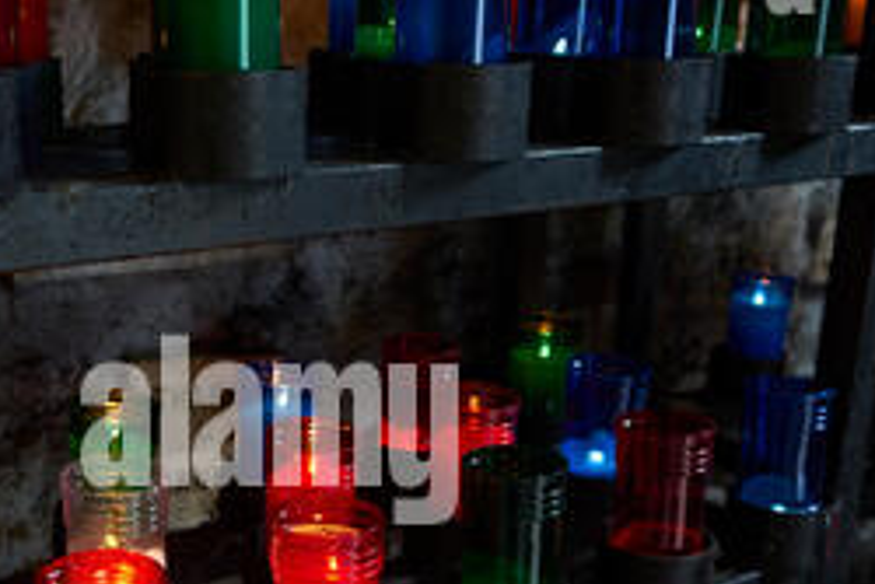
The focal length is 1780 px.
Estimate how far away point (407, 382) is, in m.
1.107
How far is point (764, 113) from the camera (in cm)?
101.5
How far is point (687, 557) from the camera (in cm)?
106.9
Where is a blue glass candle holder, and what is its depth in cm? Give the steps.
Position in the image: (785, 445)
Endpoints: (782, 512), (789, 379)
Size in pixels = √((789 - 782)² + (512 - 379)²) = 133 px
Physical size ≈ 8.8 cm
Distance = focal length × physical size / size in pixels = 1780 × 8.8 / 133 = 117.8 cm
